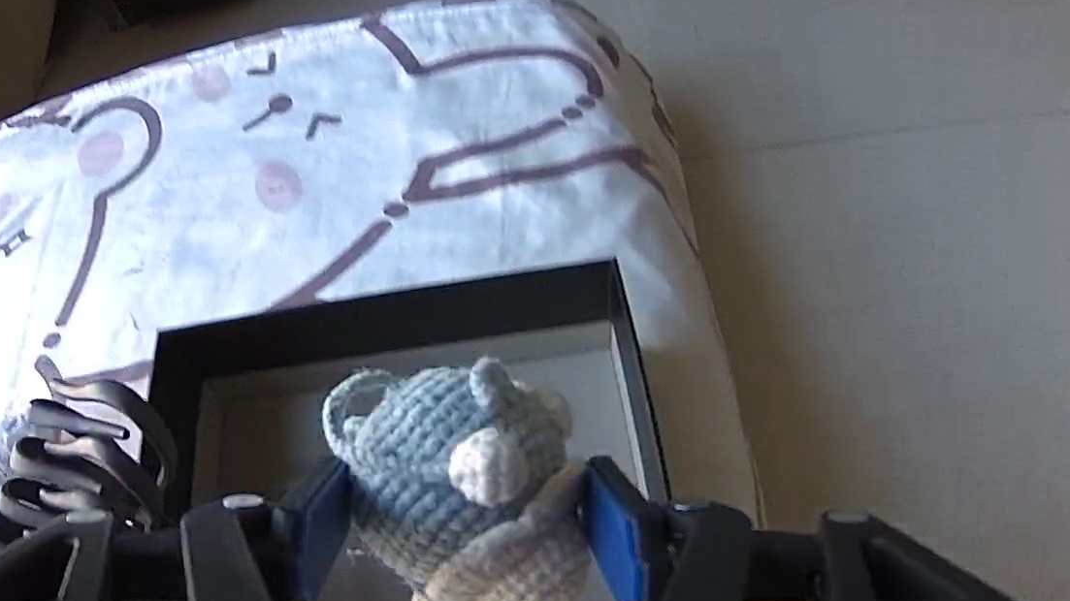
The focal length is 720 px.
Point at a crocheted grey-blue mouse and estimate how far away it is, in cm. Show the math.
Location: (465, 477)
Edge pixels: (356, 530), (577, 505)
Span in the image = √((577 − 356)² + (530 − 505)²) = 222 px
Physical span ≈ 4.0 cm
Distance = focal length × physical span / span in the image = 720 × 4.0 / 222 = 13.0 cm
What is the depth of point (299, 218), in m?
0.41
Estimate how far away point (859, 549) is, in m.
0.08
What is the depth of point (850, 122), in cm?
60.7
